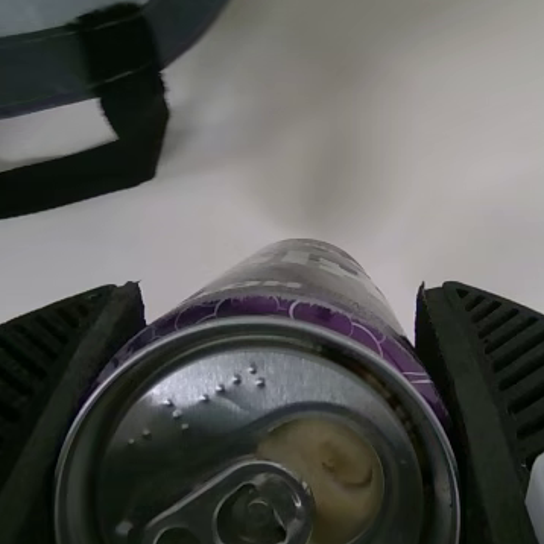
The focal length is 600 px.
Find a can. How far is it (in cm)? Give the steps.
Location: (256, 474)
Endpoints: (69, 433), (444, 433)
Size in pixels = 444 - 69 = 375 px
Real size: about 5.0 cm
Depth = focal length * real size / size in pixels = 600 * 5.0 / 375 = 8.0 cm
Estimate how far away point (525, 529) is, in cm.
6.4
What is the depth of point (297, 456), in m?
0.08
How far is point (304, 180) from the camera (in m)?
0.30
